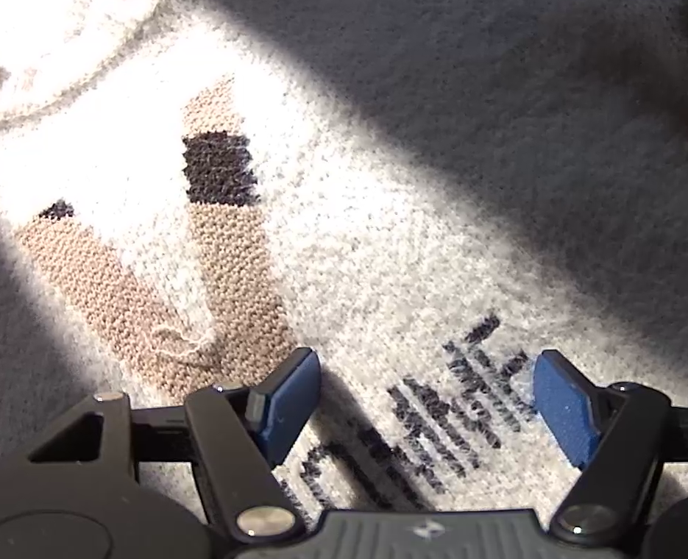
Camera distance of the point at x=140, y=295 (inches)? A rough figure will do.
Close to 7 inches.
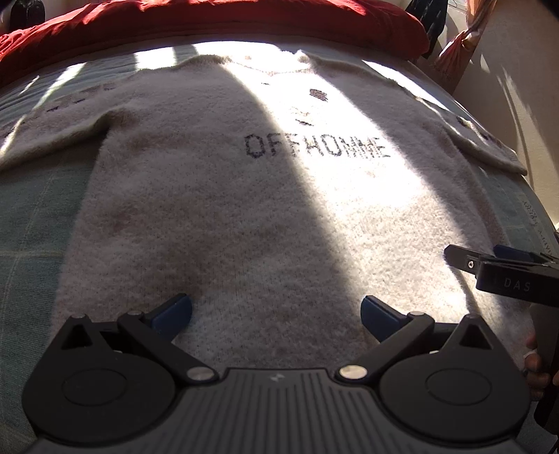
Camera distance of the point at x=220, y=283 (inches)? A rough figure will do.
Close to 6 inches.
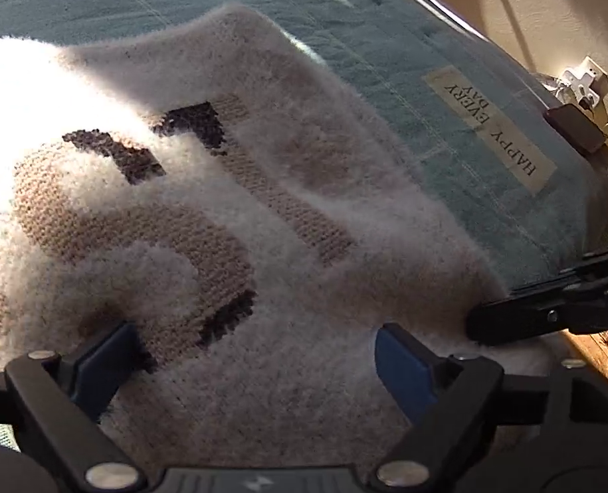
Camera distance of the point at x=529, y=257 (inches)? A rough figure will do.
Close to 14 inches.
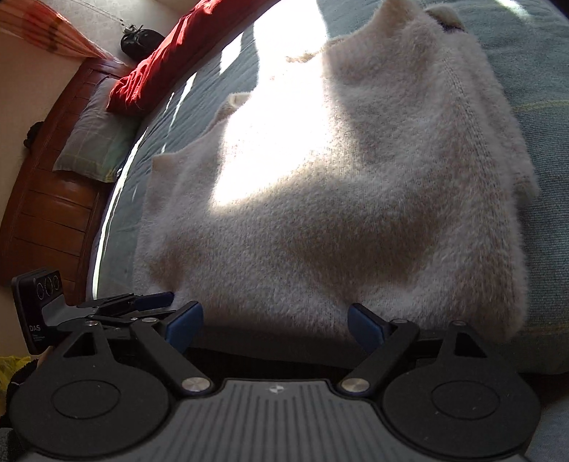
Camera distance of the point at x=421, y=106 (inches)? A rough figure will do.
Close to 5 inches.
